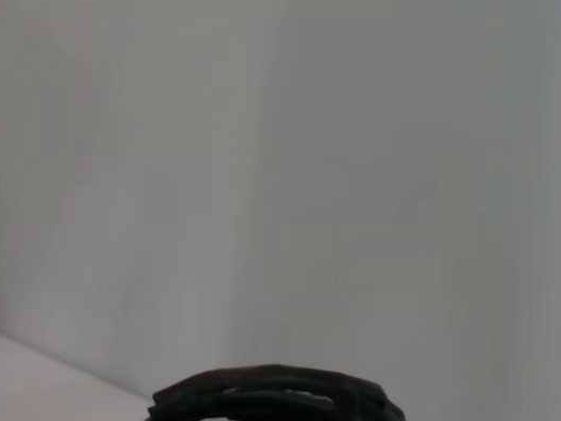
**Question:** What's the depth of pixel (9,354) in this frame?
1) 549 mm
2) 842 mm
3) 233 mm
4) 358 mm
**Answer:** 2

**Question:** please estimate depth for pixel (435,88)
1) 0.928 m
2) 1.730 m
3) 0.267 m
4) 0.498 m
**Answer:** 4

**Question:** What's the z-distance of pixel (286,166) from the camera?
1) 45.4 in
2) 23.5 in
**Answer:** 2

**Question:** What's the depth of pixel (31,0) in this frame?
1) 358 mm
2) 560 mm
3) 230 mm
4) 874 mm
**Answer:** 4

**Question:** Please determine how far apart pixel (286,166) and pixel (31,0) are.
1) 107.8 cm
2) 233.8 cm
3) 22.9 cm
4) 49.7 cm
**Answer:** 4

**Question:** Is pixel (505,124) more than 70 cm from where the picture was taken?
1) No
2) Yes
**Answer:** 1

